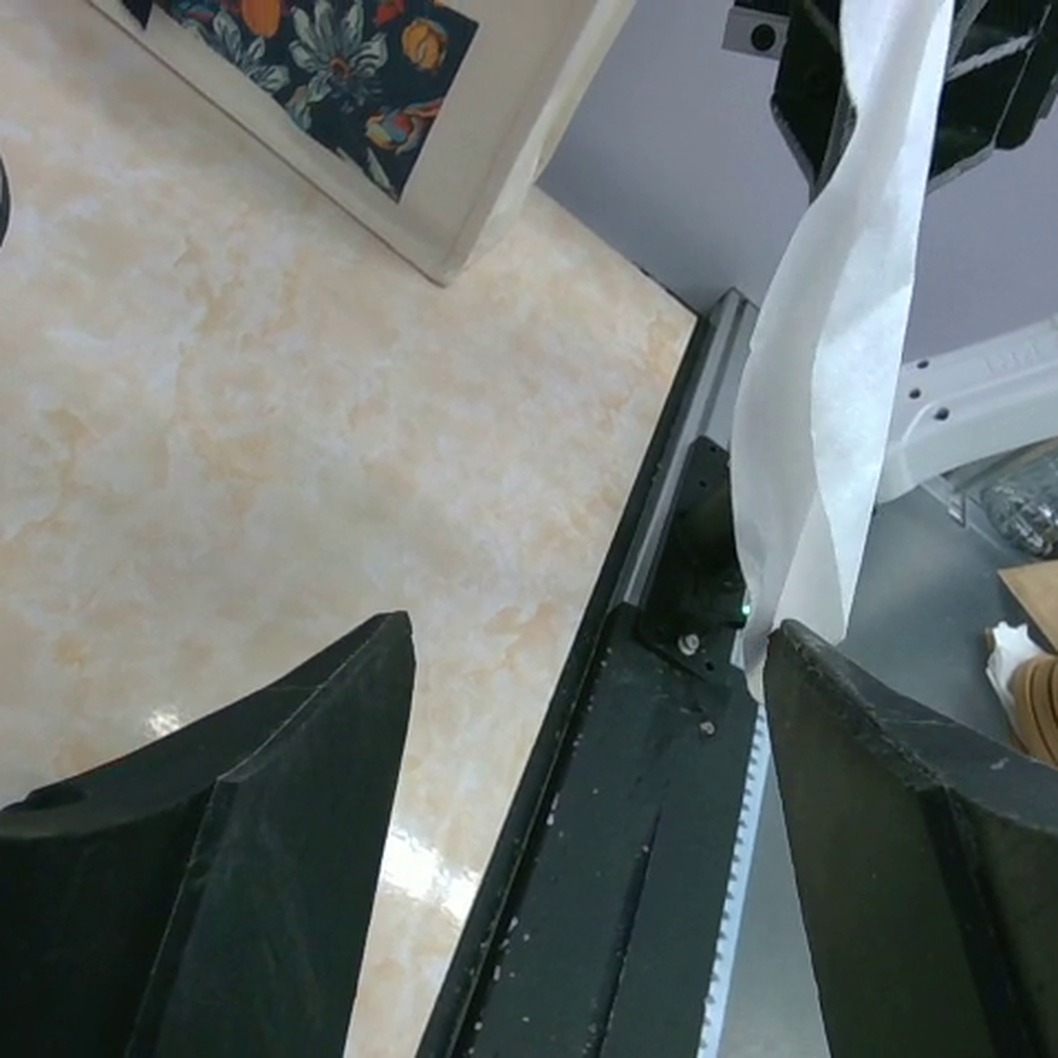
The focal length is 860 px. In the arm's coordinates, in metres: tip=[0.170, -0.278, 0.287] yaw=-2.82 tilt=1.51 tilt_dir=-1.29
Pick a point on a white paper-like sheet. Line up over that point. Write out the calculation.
White paper-like sheet: at (827, 340)
Where the gripper would land: (233, 922)
Error right in the picture ≈ -0.003 m
Error up in the picture ≈ 0.011 m
Picture right, in the arm's axes = (cos(yaw), sin(yaw)) = (cos(-2.82), sin(-2.82)) = (-0.949, -0.316)
Picture up, in the arm's axes = (-sin(yaw), cos(yaw)) = (0.316, -0.949)
Move = error right * picture right + error up * picture up = -0.003 * (-0.949, -0.316) + 0.011 * (0.316, -0.949) = (0.006, -0.009) m
Goal = tip + move = (0.170, -0.278) + (0.006, -0.009) = (0.176, -0.287) m
Distance to move = sqrt(0.006^2 + (-0.009)^2) = 0.011 m
Lined up to begin with (within 0.02 m)? 0.011 < 0.02, so yes
